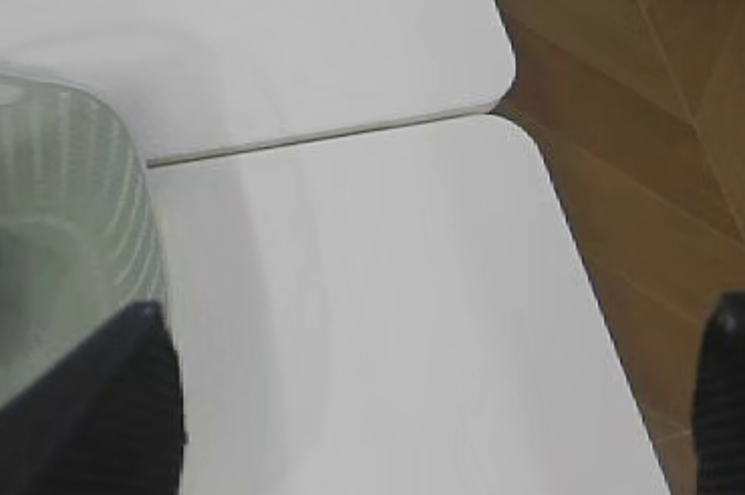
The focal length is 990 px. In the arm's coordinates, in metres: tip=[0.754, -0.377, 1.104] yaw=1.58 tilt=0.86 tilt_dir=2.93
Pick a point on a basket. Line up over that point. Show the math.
Basket: at (27, 166)
Spot straight below the gripper: (221, 482)
Offset right in the image ≈ -0.090 m
Offset up in the image ≈ 0.120 m
Image right, in the arm's axes = (cos(yaw), sin(yaw)) = (cos(1.58), sin(1.58)) = (-0.009, 1.000)
Image up, in the arm's axes = (-sin(yaw), cos(yaw)) = (-1.000, -0.009)
Move = offset right · image right + offset up · image up = -0.090 · (-0.009, 1.000) + 0.120 · (-1.000, -0.009) = (-0.119, -0.091) m
Target = tip + move = (0.754, -0.377) + (-0.119, -0.091) = (0.635, -0.468) m
Distance to move = √((-0.119)² + (-0.091)²) = 0.150 m
Already lined up (within 0.02 m)? 0.150 ≥ 0.02, so no
